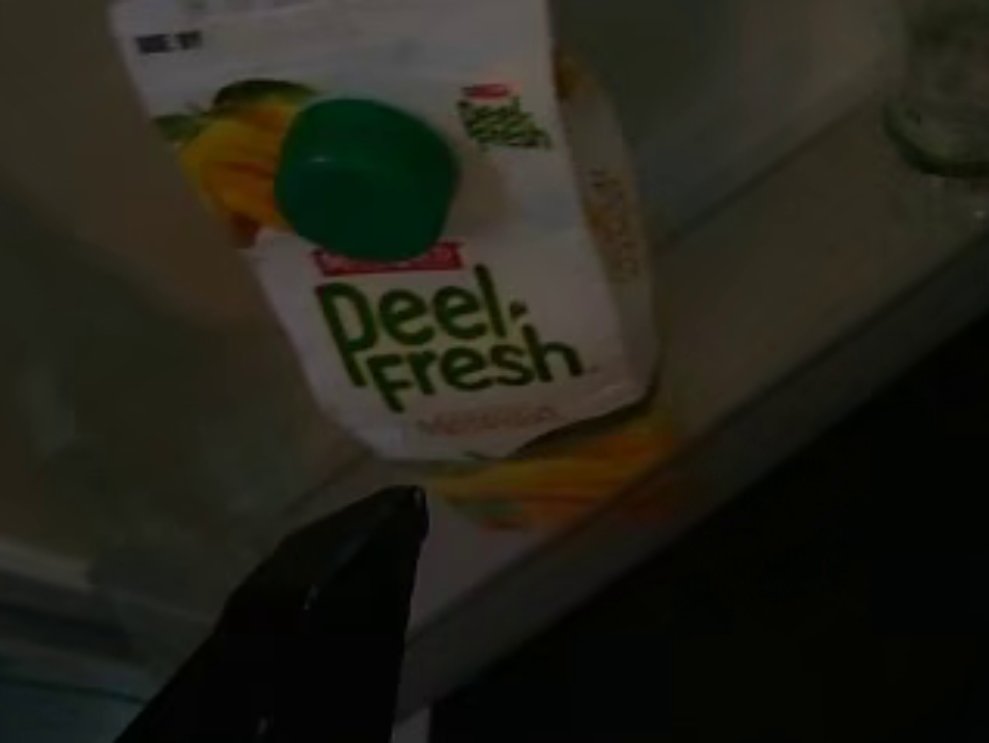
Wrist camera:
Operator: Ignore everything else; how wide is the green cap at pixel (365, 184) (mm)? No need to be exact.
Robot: 20
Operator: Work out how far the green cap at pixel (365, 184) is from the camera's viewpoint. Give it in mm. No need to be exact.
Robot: 148
